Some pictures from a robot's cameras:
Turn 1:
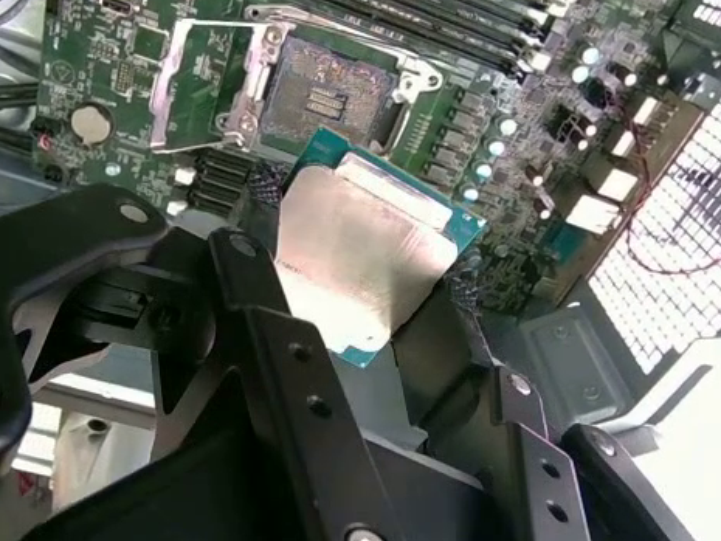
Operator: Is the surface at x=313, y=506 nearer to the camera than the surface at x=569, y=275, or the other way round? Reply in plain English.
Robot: The surface at x=313, y=506 is the nearer one.
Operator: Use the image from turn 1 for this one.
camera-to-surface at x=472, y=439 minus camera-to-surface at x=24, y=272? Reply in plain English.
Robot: I'd say 1.2 inches.
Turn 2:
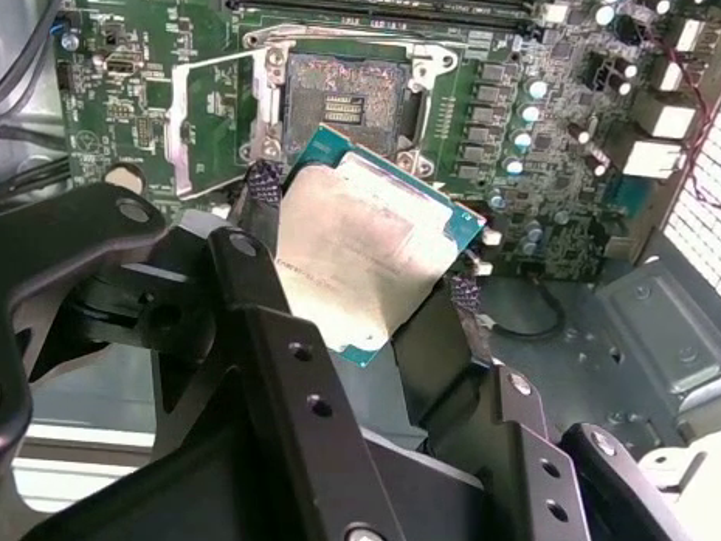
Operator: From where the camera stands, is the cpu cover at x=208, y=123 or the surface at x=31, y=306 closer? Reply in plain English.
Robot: I'd say the surface at x=31, y=306.
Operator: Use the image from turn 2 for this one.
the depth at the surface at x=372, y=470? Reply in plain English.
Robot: It's 2.9 inches away.
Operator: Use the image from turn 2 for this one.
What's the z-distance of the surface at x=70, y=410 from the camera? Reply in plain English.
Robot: Looks like 9.0 inches.
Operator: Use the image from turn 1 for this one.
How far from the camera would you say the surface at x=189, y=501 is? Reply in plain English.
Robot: That's 2.5 inches.
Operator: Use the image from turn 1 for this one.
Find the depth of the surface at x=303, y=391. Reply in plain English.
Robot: About 3.1 inches.
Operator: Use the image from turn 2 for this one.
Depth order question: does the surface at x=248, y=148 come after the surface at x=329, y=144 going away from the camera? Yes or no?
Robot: yes
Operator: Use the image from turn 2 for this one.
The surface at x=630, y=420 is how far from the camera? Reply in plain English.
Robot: Around 10.7 inches.
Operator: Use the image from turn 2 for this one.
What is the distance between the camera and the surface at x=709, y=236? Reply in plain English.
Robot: 11.3 inches.
